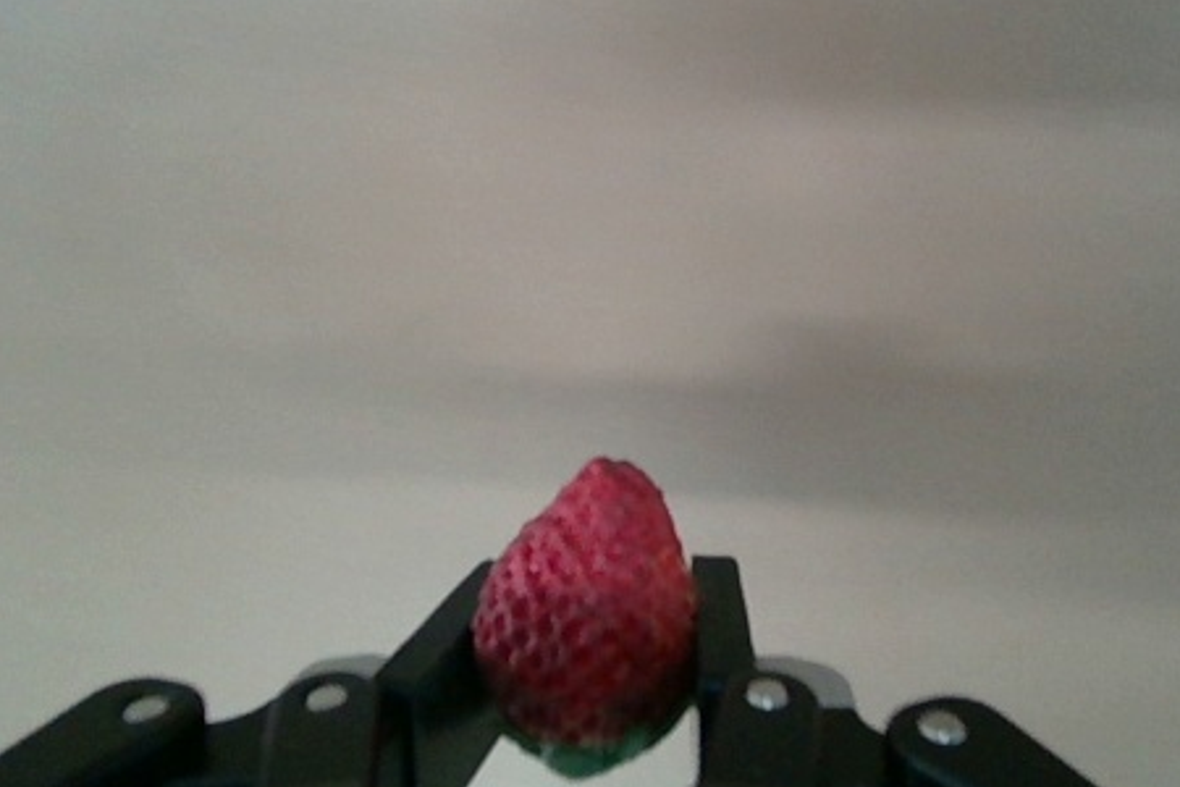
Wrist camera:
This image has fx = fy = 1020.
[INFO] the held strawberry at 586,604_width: 3.0 cm
